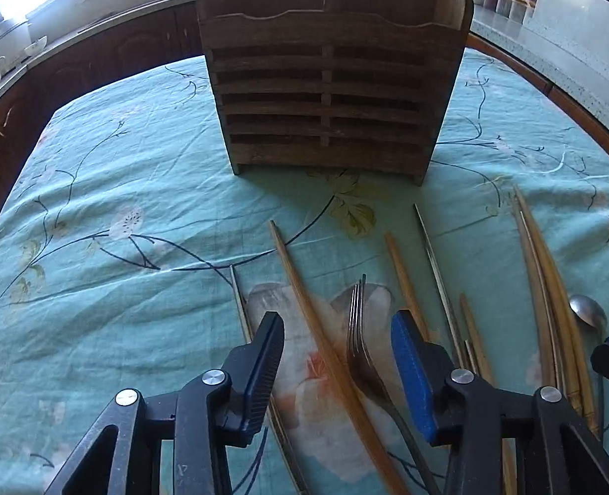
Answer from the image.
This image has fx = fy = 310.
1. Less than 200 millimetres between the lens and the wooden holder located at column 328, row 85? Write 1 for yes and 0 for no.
1
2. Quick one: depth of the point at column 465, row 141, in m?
0.249 metres.
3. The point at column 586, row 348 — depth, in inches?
It's 5.1 inches away.
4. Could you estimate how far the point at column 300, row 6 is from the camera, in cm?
The point at column 300, row 6 sits about 15.9 centimetres away.
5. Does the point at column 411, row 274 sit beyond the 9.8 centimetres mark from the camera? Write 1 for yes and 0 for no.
1
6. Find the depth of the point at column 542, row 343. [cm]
It's about 13.8 centimetres away.
